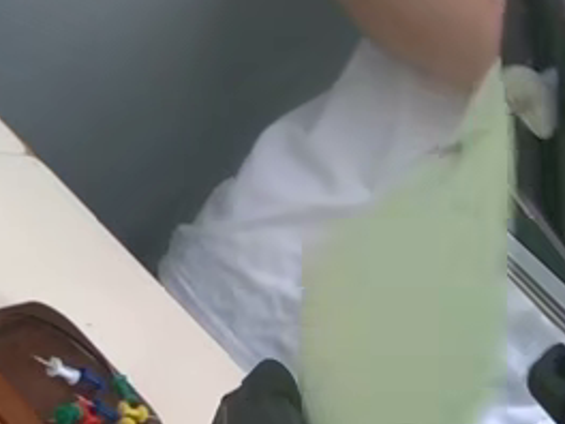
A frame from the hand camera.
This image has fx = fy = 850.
Input: What's the spatial distance between the point at (127, 285) and the point at (54, 219)? In mm, please. A rough figure will do. Just the number.
Output: 67
Input: So how far away from us is the point at (506, 78) in this picture? In mm, please. A rough figure will do. Just the number.
Output: 83
Input: How far off is the point at (217, 356) from whoever took this picture? In mm, please. A rough figure will do. Just the number.
Output: 613
Input: Distance of the point at (127, 285) from the lens? In mm, please. A rough figure will do. Just the number.
Output: 574
Input: What's the z-distance of the point at (18, 377) from the camera? In mm, please. A rough figure will do. Just the number.
Output: 308
Input: Range to the point at (536, 112)? In mm, please. A rough figure will do. Just the number.
Output: 80
Input: distance camera the point at (54, 219)
In mm, please. A rough figure will do. Just the number.
Output: 549
